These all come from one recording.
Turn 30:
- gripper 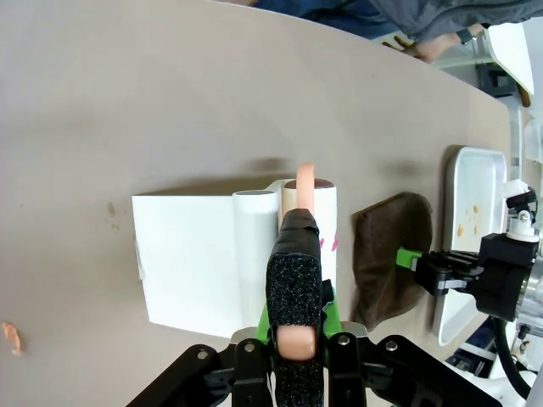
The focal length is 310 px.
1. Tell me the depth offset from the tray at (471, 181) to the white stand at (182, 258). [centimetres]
-28.9cm
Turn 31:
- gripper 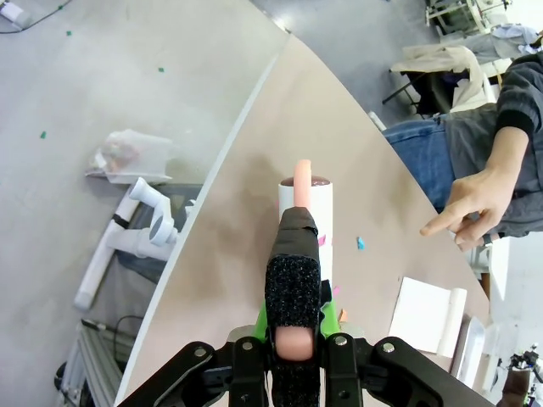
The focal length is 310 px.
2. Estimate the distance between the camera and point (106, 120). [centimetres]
94.1cm
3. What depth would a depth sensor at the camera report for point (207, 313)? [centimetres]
22.9cm
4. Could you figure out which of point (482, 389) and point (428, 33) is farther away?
point (428, 33)
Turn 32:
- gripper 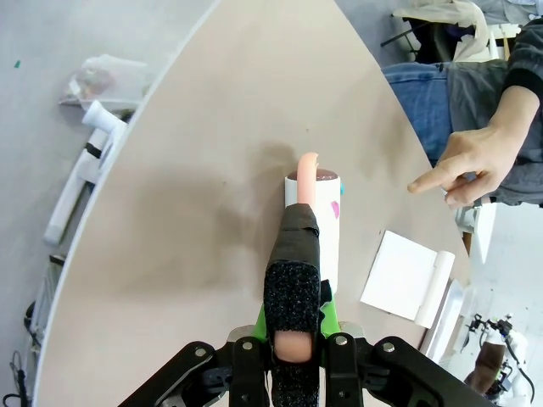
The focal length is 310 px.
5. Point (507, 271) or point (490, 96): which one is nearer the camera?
point (490, 96)
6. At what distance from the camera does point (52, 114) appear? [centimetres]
74.9cm
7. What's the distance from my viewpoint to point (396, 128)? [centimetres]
38.5cm
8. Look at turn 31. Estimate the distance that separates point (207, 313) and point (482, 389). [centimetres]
267.8cm
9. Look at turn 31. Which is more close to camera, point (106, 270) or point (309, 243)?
point (309, 243)
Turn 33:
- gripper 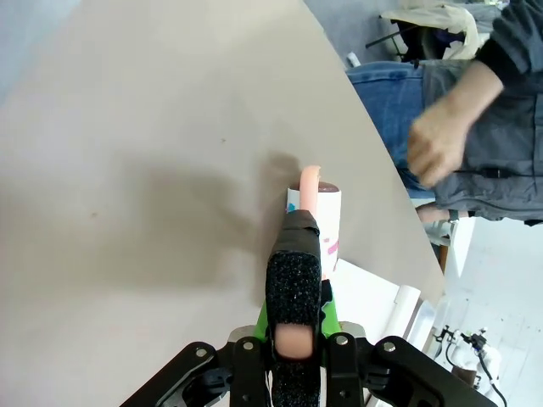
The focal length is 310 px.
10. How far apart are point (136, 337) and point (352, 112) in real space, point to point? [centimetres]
29.0cm
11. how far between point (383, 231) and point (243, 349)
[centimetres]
37.0cm
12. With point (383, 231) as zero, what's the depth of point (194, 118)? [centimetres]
-24.0cm
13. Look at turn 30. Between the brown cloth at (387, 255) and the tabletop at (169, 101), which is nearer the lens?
the tabletop
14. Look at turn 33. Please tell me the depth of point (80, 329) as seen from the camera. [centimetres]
15.0cm
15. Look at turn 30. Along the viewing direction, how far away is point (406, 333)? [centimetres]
43.7cm
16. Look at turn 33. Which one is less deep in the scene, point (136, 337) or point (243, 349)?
point (243, 349)
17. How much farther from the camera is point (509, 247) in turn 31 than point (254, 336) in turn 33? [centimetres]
125.2cm
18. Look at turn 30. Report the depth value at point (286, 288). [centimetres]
9.8cm
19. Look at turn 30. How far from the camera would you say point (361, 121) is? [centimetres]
32.1cm
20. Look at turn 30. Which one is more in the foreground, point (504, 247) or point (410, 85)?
point (504, 247)
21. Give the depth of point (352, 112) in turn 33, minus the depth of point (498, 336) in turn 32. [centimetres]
-120.1cm
